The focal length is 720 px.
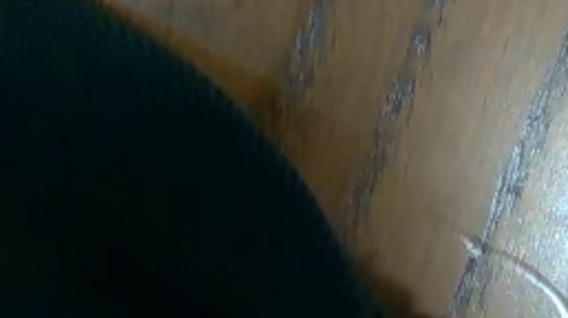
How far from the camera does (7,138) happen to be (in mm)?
87

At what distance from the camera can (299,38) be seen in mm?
83

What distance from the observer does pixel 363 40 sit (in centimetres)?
8.2

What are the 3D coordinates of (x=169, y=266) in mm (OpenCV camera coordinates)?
(-13, 13, 89)

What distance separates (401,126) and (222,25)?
0.023 metres

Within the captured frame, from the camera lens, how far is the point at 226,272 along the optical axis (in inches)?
3.41

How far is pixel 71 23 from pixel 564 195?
0.195 ft

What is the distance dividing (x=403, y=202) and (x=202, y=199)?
24 millimetres

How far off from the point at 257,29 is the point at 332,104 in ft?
0.038

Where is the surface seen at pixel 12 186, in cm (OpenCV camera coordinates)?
(-3.1, 0.3, 8.9)

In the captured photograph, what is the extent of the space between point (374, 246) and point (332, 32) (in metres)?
0.026

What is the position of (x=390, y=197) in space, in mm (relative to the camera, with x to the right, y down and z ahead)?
(13, 5, 85)

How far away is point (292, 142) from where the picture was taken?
3.36 inches

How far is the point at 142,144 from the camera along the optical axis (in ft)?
0.279

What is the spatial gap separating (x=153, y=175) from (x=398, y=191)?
1.12 inches

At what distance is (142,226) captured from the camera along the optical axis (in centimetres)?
8.8

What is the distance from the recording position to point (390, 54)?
0.269ft

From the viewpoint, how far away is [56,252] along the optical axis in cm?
9.0
